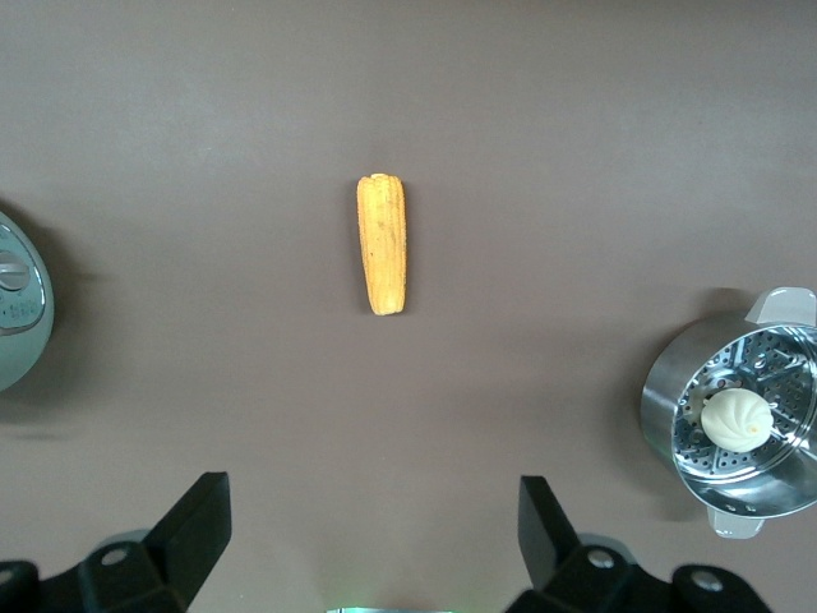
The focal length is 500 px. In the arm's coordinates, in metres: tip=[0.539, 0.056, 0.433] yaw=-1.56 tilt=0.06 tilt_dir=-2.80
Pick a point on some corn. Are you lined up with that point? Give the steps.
Corn: at (381, 203)
Where the gripper would land: (391, 301)
Error right in the picture ~ -0.008 m
Error up in the picture ~ 0.106 m
Picture right, in the arm's axes = (cos(yaw), sin(yaw)) = (cos(-1.56), sin(-1.56)) = (0.011, -1.000)
Picture up, in the arm's axes = (-sin(yaw), cos(yaw)) = (1.000, 0.011)
Move = error right * picture right + error up * picture up = -0.008 * (0.011, -1.000) + 0.106 * (1.000, 0.011) = (0.106, 0.009) m
Goal = tip + move = (0.539, 0.056) + (0.106, 0.009) = (0.645, 0.065) m
Length of the move = sqrt(0.106**2 + 0.009**2) = 0.106 m
Lined up (within 0.02 m)? 0.106 >= 0.02, so no
